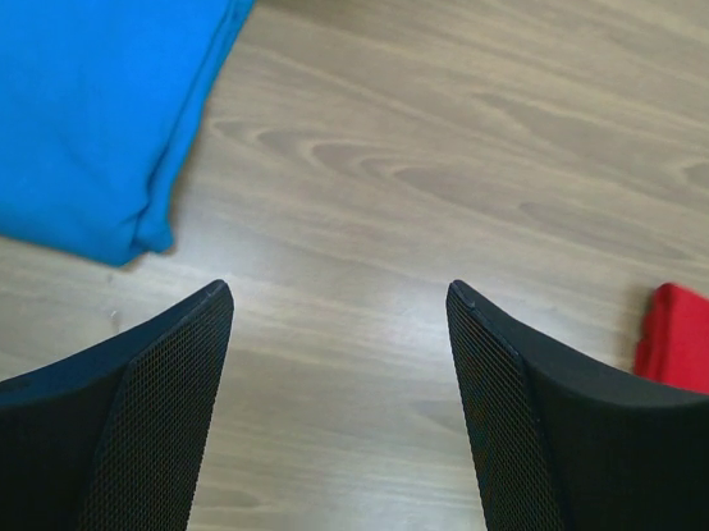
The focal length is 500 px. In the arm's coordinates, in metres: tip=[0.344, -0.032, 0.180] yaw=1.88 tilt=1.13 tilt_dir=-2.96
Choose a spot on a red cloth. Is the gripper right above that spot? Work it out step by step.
Red cloth: at (696, 346)
Going straight down, the gripper lands at: (278, 322)
Error right in the image: about 0.287 m
Error up in the image: about -0.015 m
Image right, in the arm's axes = (cos(yaw), sin(yaw)) = (cos(1.88), sin(1.88)) = (-0.304, 0.953)
Image up, in the arm's axes = (-sin(yaw), cos(yaw)) = (-0.953, -0.304)
Move = error right * image right + error up * image up = 0.287 * (-0.304, 0.953) + (-0.015) * (-0.953, -0.304) = (-0.073, 0.278) m
Target = tip + move = (0.344, -0.032) + (-0.073, 0.278) = (0.271, 0.246) m
Distance to move = sqrt((-0.073)^2 + 0.278^2) = 0.287 m
Lined up (within 0.02 m)? 0.287 >= 0.02, so no
